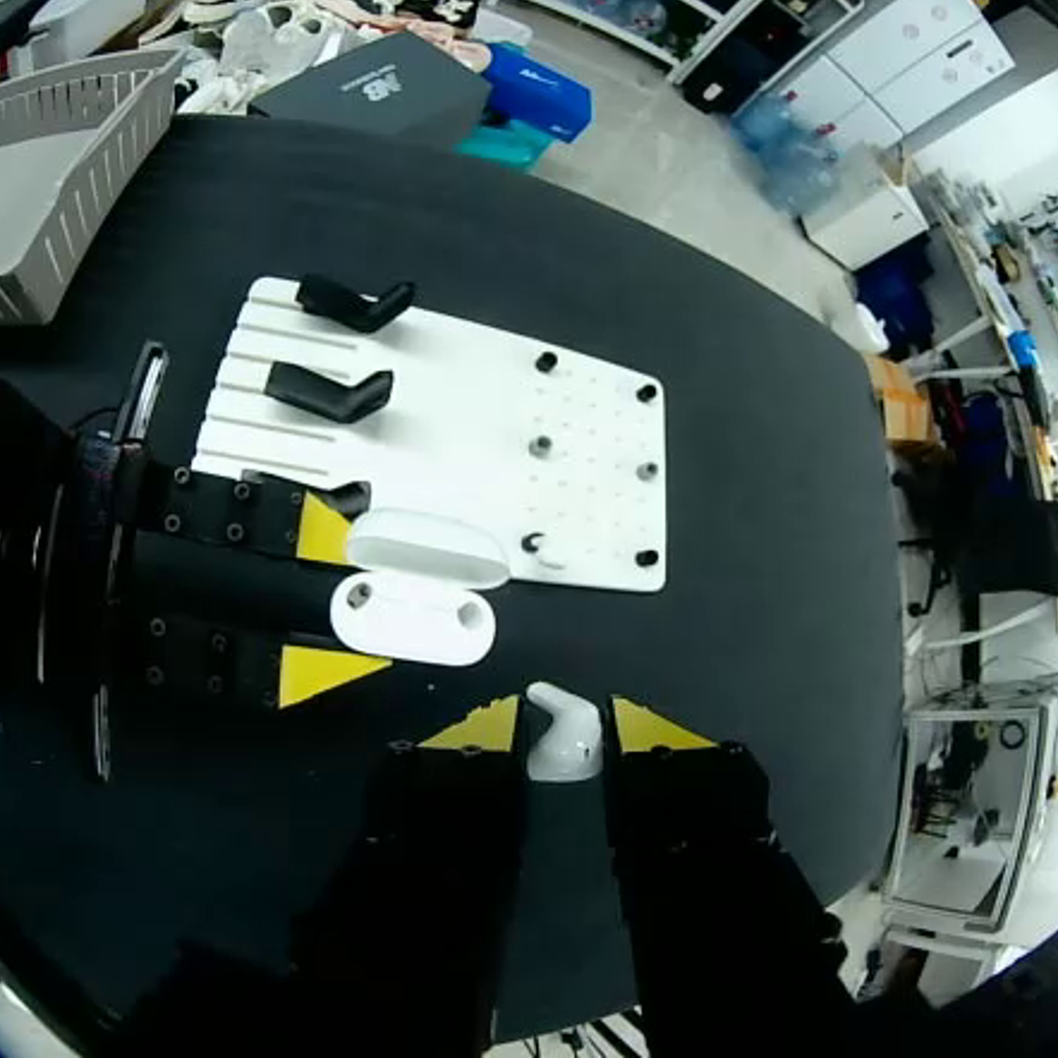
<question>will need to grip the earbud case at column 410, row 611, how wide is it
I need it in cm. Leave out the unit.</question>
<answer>4.1</answer>
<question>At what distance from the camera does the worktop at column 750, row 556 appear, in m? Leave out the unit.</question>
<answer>0.391</answer>
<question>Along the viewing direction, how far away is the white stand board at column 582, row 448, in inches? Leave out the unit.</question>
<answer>12.9</answer>
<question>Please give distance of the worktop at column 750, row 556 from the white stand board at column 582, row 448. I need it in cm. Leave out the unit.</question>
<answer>17.1</answer>
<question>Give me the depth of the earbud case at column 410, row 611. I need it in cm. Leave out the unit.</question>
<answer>14.0</answer>
